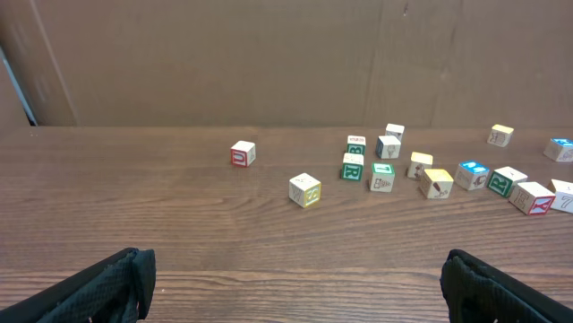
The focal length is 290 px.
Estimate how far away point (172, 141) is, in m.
0.562
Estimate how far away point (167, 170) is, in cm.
46.8
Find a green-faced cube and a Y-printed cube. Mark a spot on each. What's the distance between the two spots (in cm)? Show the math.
Green-faced cube: pixel (506, 178), depth ≈ 40.2 cm
Y-printed cube: pixel (305, 187), depth ≈ 37.8 cm
Difference in the image plane ≈ 28.2 cm
Depth difference = 40.2 − 37.8 = 2.4 cm
Total distance = √(difference in the image plane² + depth difference²) = √(28.2² + 2.4²) = 28.3 cm
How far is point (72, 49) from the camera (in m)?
0.590
